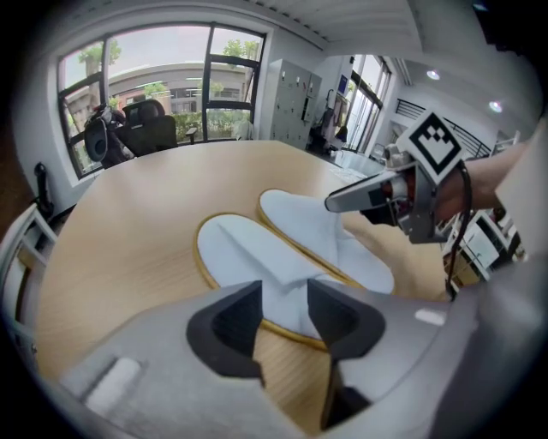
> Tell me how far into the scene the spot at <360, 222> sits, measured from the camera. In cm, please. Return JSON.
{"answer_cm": 25.4}
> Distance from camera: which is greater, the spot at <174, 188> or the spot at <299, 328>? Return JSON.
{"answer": "spot at <174, 188>"}
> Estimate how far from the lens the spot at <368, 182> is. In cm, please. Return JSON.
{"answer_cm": 14.1}
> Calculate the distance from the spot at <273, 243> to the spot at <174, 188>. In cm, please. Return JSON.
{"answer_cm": 25.9}
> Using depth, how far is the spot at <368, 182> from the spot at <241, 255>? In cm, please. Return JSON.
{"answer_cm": 18.6}
